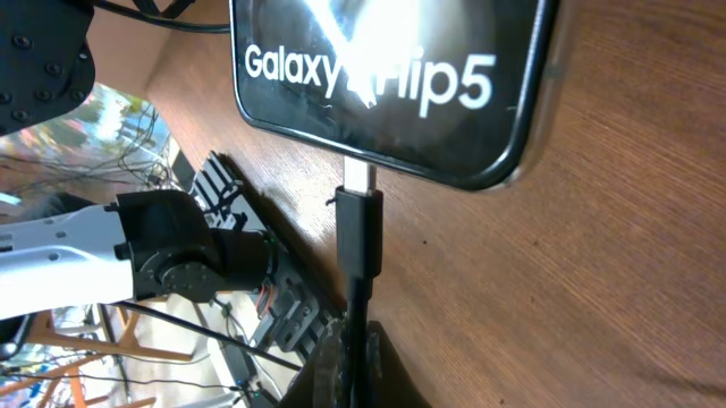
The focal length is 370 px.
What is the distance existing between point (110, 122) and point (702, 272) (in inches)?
95.73

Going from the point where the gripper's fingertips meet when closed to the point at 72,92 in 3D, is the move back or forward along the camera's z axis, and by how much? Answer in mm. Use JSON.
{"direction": "forward", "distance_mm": 78}

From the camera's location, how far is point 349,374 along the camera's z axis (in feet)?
0.239

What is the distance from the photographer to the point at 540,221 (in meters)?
0.269

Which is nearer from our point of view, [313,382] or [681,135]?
[313,382]

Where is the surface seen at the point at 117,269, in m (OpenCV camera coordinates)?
(-0.176, 0.048, 0.265)

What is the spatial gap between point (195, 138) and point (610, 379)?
0.592 meters

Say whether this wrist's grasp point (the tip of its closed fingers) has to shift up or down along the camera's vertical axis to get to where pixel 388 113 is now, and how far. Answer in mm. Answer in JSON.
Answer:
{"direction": "up", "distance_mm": 49}

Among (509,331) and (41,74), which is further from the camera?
(509,331)

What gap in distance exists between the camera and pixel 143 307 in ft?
1.014

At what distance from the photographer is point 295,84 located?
0.073 metres

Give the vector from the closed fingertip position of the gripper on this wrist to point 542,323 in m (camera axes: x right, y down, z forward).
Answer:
(0.129, 0.050, 0.162)

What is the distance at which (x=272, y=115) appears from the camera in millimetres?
80

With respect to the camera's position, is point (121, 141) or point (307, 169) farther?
point (121, 141)

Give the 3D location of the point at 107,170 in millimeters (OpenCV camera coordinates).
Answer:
(-1500, -192, 2169)

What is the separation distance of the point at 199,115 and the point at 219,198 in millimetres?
205

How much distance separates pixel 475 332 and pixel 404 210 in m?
0.119

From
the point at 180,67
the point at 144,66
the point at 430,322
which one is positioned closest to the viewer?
the point at 430,322

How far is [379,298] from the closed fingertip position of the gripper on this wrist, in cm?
25.1

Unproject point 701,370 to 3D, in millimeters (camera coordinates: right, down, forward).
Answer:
(193, 94, 206)

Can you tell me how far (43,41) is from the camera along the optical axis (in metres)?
0.152

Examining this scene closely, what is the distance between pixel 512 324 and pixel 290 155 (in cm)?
30.0

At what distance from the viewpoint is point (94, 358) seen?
210.2cm

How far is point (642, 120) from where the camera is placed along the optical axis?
24.2 centimetres

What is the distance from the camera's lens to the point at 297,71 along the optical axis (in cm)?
7.2

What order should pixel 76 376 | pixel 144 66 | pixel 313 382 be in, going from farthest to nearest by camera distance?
pixel 76 376 > pixel 144 66 > pixel 313 382

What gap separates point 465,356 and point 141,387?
241.5 centimetres
